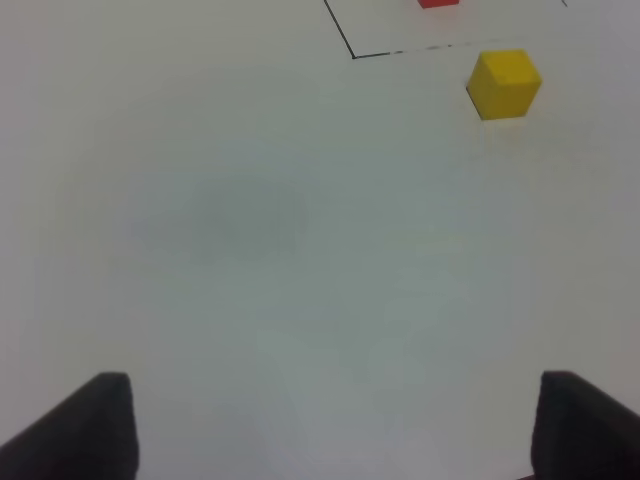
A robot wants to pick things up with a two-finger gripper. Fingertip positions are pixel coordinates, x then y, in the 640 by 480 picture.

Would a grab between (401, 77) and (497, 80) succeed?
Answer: No

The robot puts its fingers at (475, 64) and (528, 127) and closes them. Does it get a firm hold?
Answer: Yes

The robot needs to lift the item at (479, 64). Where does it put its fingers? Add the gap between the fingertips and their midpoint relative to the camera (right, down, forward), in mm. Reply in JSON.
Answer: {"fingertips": [[465, 100], [537, 96]], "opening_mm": 66, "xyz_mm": [149, -123, 516]}

